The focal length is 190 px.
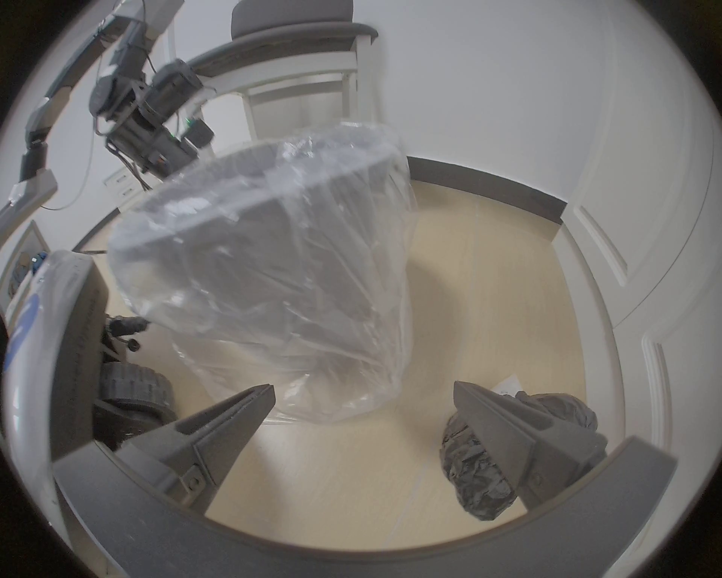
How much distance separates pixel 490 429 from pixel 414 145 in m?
0.852

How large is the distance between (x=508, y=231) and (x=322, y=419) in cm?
64.7

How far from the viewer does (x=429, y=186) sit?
0.687m

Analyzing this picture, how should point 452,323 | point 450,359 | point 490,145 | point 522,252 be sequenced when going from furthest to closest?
point 490,145 → point 522,252 → point 452,323 → point 450,359

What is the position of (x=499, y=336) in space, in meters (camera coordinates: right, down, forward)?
(0.227, 0.075, 0.272)

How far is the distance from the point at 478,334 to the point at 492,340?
2.6 cm

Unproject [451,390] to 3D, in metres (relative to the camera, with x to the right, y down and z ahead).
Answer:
(0.120, 0.134, 0.229)

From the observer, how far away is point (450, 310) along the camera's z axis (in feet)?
1.019

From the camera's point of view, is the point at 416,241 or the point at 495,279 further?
the point at 416,241

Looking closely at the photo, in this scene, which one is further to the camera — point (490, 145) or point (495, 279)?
point (490, 145)

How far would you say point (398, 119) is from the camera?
58.1 cm

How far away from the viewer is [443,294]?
333 millimetres

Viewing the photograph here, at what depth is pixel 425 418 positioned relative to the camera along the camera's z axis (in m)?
0.205

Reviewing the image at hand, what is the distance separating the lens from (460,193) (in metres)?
0.649

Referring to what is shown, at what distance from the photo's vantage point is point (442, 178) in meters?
0.669

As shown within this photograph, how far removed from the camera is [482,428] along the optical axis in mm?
62

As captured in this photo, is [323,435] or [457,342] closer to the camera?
[323,435]

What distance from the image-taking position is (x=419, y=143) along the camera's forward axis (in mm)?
617

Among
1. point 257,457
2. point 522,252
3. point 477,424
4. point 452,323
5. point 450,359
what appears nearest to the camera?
point 477,424

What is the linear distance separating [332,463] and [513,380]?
26.6cm

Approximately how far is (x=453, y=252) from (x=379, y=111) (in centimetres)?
64.3

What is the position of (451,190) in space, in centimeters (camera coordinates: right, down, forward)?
(35.3, -38.9, 66.5)

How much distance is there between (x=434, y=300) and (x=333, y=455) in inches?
10.85
